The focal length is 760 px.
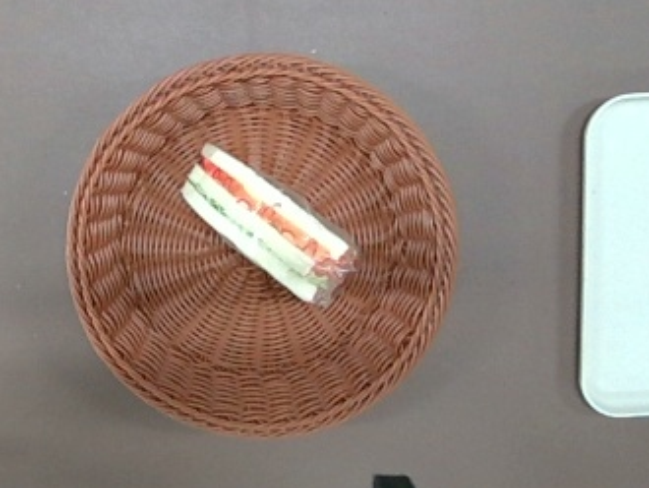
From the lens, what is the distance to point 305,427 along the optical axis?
0.601m

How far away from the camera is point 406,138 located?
1.860 feet

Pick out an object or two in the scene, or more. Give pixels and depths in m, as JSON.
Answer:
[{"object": "basket", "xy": [164, 333], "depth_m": 0.615}]

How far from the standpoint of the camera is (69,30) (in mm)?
584

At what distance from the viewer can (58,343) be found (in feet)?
2.049

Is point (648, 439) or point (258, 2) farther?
point (648, 439)

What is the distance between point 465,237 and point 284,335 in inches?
6.64

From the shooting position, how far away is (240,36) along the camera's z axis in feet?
1.970

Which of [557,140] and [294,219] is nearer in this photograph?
[294,219]

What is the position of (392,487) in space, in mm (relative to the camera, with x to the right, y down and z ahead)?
(12, 44, 141)

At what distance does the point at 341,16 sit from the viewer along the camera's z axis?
0.607m

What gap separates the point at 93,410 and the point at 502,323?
13.95 inches

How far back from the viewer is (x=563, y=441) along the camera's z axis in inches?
27.10

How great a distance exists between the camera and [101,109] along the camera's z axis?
1.957 feet

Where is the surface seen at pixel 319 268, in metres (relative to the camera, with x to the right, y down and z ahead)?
(-0.005, 0.016, 0.505)

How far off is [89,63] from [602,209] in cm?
43.0

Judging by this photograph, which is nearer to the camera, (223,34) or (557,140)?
(223,34)

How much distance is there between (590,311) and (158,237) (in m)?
0.362
